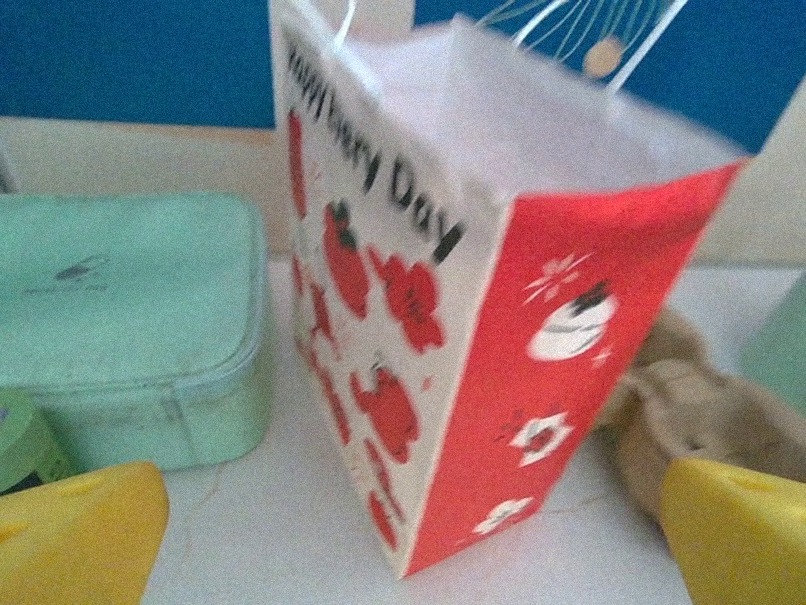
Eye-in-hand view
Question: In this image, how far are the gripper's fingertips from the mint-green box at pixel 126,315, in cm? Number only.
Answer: 29.1

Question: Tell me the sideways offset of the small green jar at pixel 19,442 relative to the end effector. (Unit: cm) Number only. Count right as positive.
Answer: -18.9

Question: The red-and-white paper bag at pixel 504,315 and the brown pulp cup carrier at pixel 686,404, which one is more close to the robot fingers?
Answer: red-and-white paper bag

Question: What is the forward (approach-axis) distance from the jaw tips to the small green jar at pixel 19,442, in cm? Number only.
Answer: 11.5

